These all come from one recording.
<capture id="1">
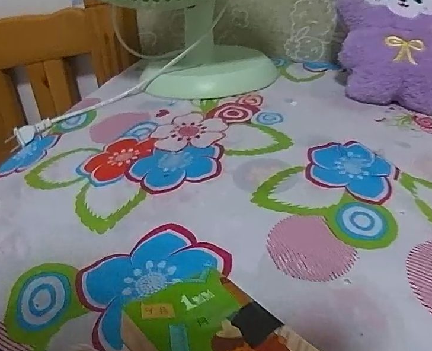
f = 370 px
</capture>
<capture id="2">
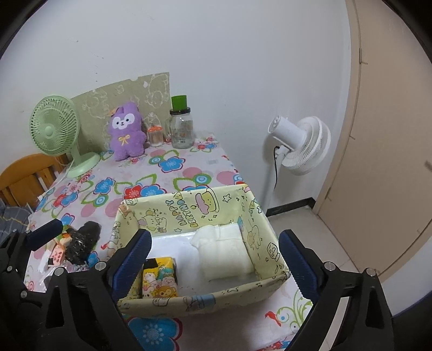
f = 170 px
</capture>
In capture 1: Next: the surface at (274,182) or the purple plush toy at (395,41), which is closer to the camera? Pretty sure it's the surface at (274,182).
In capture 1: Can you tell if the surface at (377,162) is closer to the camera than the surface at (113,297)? Nope.
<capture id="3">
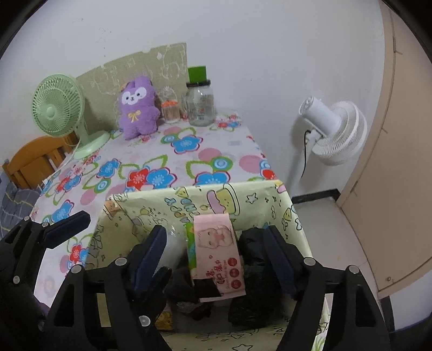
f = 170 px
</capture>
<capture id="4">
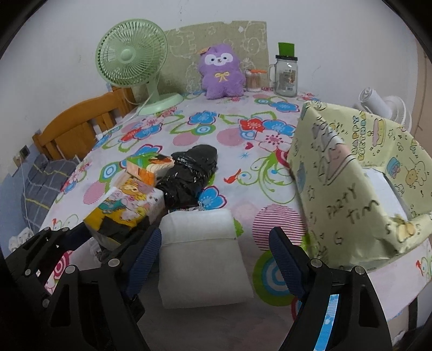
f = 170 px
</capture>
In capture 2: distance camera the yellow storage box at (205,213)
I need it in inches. Maybe 10 inches.
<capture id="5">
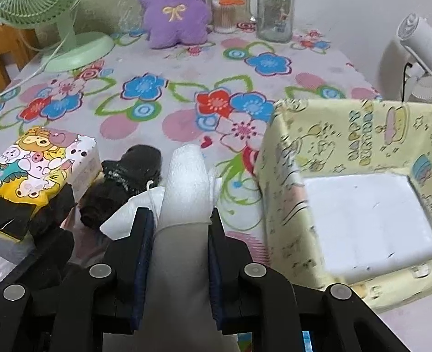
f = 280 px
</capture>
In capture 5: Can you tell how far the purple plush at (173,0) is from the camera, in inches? It's about 18 inches away.
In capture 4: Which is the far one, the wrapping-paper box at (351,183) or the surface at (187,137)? The surface at (187,137) is deeper.
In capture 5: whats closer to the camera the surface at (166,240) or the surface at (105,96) Should be the surface at (166,240).
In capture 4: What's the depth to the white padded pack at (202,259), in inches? About 5 inches from the camera.
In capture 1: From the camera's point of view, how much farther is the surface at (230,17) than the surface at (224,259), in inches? Close to 13 inches.
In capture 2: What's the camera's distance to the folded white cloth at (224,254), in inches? Roughly 9 inches from the viewpoint.
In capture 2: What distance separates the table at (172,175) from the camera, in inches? Roughly 18 inches.
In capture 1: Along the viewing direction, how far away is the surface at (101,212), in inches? Somewhere near 10 inches.
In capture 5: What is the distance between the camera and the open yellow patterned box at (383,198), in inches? Close to 10 inches.
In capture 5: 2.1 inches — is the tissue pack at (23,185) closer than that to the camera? Nope.
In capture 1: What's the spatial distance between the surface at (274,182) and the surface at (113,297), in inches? approx 6 inches
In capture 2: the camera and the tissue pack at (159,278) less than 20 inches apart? Yep.
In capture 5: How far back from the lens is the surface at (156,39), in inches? Looks like 20 inches.
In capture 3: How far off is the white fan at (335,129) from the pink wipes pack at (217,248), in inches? roughly 24 inches
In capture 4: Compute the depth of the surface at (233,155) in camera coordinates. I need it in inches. Roughly 10 inches.
